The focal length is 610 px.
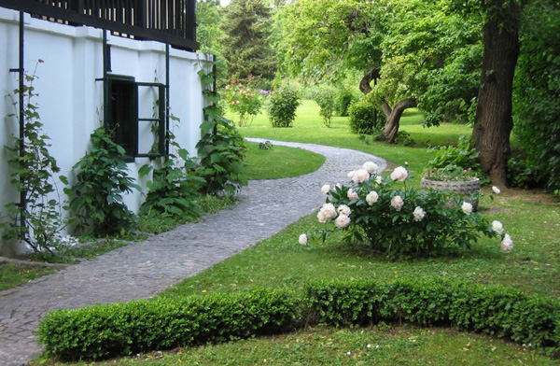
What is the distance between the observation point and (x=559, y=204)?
459 inches

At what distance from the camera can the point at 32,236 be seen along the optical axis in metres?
7.57

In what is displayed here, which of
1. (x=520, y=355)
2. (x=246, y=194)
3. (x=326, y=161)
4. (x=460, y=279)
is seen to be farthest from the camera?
(x=326, y=161)

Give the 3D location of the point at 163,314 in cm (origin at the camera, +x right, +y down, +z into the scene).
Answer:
(-91, 103, 479)

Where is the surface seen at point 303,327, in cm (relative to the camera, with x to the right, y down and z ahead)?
(21, 124, 528)

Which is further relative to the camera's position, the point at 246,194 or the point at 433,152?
the point at 433,152

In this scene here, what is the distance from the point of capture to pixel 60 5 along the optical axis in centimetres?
877

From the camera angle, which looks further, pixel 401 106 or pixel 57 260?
pixel 401 106

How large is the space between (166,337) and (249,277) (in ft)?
6.45

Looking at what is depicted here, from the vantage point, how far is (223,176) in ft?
37.4

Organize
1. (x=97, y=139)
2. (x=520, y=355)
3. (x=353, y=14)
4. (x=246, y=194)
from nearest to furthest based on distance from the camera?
(x=520, y=355)
(x=97, y=139)
(x=246, y=194)
(x=353, y=14)

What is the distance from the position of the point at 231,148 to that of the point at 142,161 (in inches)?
83.6

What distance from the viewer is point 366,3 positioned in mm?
21844

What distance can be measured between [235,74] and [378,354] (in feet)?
153

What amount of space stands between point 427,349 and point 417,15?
1784 centimetres

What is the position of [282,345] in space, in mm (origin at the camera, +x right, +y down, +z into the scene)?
(18, 1275, 4789)

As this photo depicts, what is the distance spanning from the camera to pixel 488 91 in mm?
13094

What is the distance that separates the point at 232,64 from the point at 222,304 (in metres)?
46.4

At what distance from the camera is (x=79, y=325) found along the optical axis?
4586mm

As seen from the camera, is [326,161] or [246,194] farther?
[326,161]

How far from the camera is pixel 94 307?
4871 millimetres

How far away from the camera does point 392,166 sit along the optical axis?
17.1 meters

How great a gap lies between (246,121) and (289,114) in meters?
3.00
